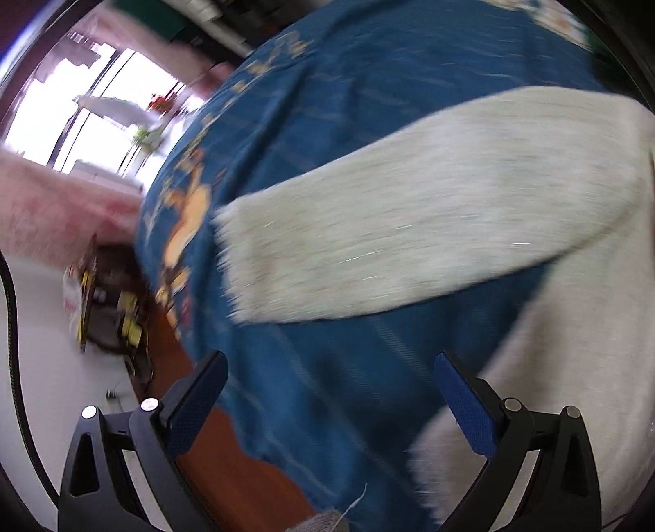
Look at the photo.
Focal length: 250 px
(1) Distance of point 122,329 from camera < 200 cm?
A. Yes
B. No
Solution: A
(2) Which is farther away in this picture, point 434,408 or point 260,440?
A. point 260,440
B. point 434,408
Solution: A
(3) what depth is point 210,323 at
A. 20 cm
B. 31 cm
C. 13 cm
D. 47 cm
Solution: A
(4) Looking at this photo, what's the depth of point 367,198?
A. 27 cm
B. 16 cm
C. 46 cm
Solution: B
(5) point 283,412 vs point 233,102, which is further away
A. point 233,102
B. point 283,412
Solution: A
